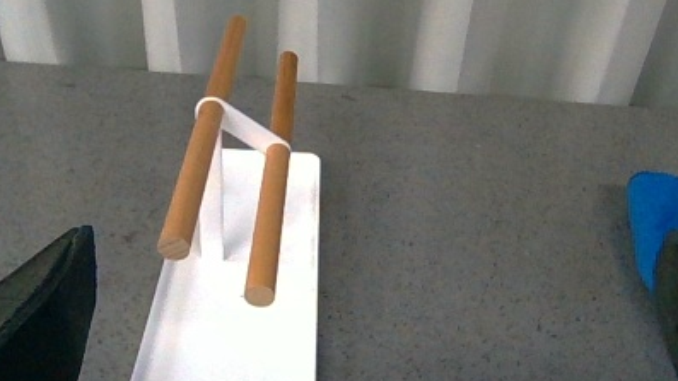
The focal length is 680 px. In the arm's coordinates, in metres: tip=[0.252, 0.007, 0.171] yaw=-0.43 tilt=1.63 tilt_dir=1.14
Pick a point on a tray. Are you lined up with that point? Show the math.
Tray: pixel (222, 368)
Spot straight below the gripper: below the picture
Offset right in the picture ~ -0.050 m
Offset up in the picture ~ 0.218 m
Picture right, in the arm's axes = (cos(yaw), sin(yaw)) = (cos(-0.43), sin(-0.43)) = (0.909, -0.417)
Picture up, in the arm's axes = (-sin(yaw), cos(yaw)) = (0.417, 0.909)
Move = offset right * picture right + offset up * picture up = -0.050 * (0.909, -0.417) + 0.218 * (0.417, 0.909) = (0.045, 0.219) m
Target = tip + move = (0.252, 0.007) + (0.045, 0.219) = (0.297, 0.226) m
Length of the move = sqrt(0.045**2 + 0.219**2) = 0.224 m
Lined up (within 0.02 m)? 0.224 >= 0.02, so no
